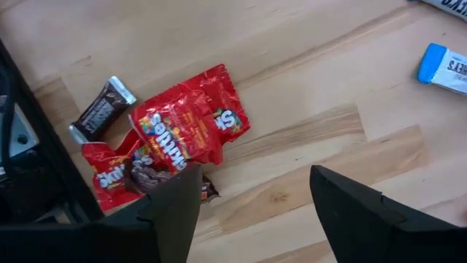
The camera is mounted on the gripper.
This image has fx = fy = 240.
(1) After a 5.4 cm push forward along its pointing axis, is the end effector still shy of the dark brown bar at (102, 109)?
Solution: Yes
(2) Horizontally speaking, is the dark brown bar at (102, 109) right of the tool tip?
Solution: No
